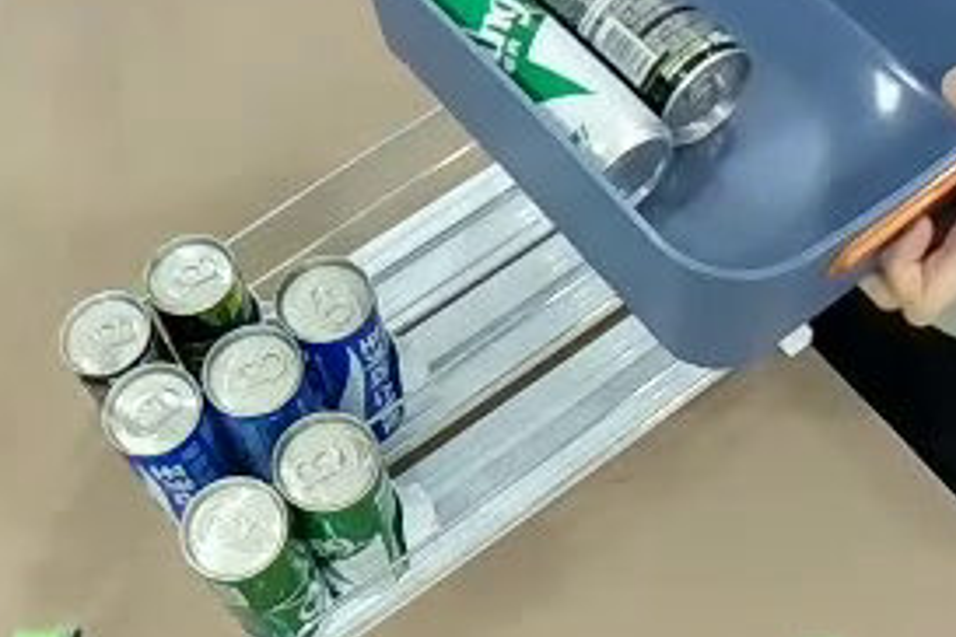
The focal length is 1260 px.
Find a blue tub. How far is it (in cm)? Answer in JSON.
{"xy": [856, 5], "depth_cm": 53.5}
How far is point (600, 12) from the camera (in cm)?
52.2
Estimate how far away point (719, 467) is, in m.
0.72
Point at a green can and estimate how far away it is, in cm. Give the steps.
Position in the image: (243, 547)
Edge pixels: (220, 594), (293, 533)
Size in the image = sqrt((293 - 220)**2 + (594 - 533)**2) = 95 px
Real size ~ 4.5 cm
Distance = focal length * real size / size in the image = 1260 * 4.5 / 95 = 59.7 cm
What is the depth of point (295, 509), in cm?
58.9
